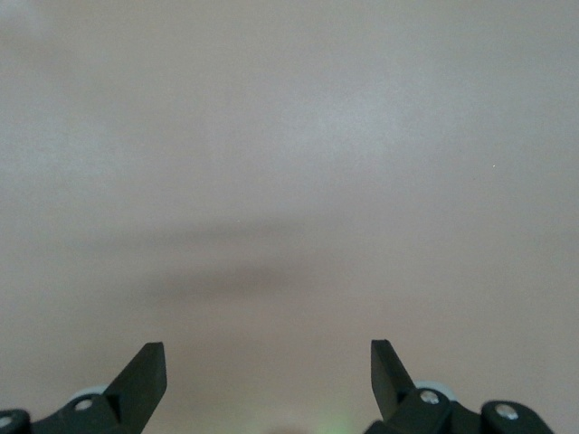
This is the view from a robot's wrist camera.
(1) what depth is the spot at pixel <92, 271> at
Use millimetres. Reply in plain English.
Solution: Its depth is about 666 millimetres.
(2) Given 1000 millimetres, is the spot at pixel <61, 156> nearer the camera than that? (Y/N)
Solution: Y.
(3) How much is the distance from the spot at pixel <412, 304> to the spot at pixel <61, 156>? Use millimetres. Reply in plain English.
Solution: Somewhere around 701 millimetres.
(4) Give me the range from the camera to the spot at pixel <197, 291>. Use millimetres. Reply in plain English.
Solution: Around 664 millimetres.
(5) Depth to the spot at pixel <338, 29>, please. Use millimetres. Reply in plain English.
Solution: 583 millimetres or so.
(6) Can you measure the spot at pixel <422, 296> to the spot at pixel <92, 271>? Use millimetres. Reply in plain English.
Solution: About 625 millimetres, straight-line.
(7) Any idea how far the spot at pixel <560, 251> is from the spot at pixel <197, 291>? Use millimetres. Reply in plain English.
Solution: Approximately 668 millimetres.
